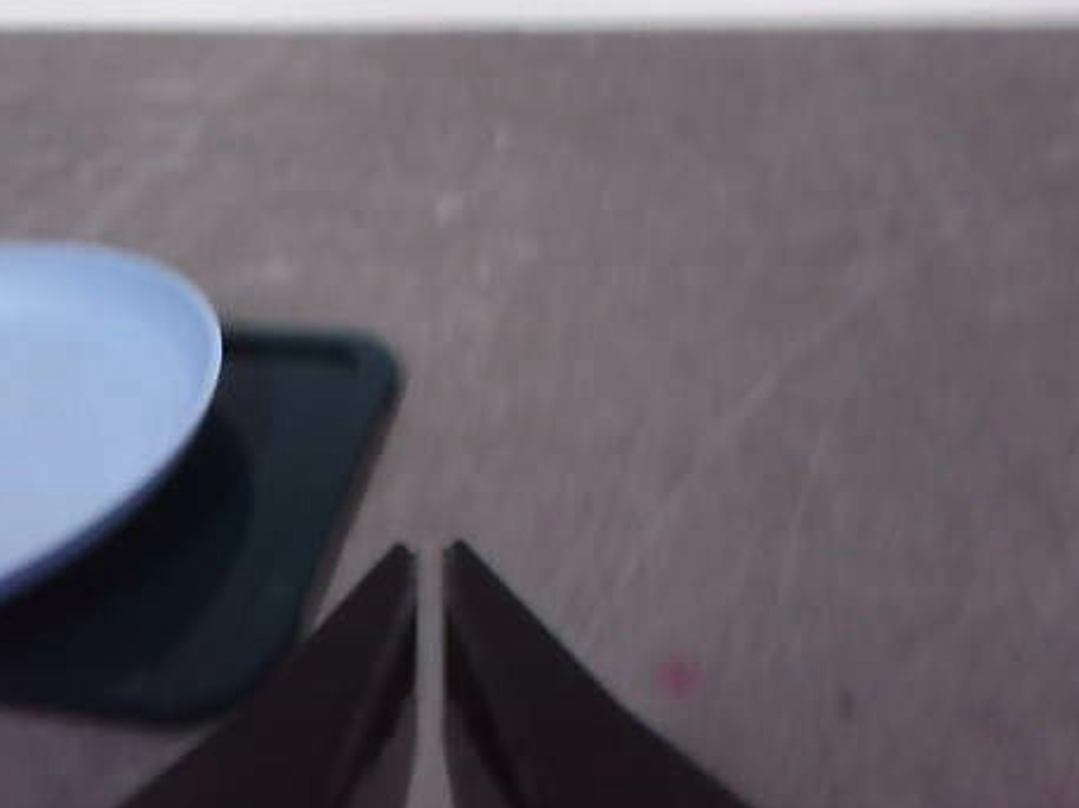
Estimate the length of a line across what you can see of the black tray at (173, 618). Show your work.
Actual size ≈ 15.3 cm
Edge pixels: (10, 704), (397, 369)
Size in pixels = sqrt((397 - 10)^2 + (704 - 369)^2) = 512 px
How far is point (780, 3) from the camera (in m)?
0.66
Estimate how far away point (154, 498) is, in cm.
31.4
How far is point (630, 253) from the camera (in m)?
0.43
